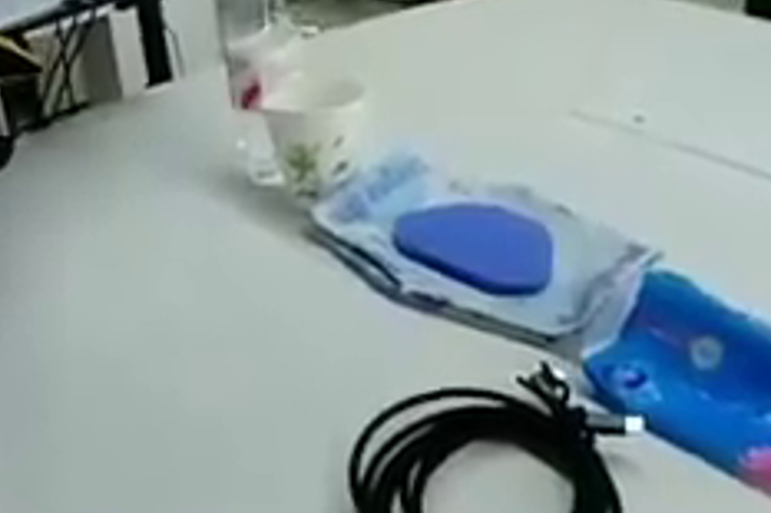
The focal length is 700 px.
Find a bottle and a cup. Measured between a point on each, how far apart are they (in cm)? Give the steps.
Bottle: at (253, 24), depth ≈ 47.1 cm
Cup: at (325, 127), depth ≈ 45.7 cm
Gap across the image ≈ 10.2 cm
Depth gap = 47.1 − 45.7 = 1.4 cm
Distance = √(gap across the image² + depth gap²) = √(10.2² + 1.4²) = 10.3 cm
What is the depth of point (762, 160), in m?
0.579
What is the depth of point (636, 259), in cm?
41.5
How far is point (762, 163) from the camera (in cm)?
57.4
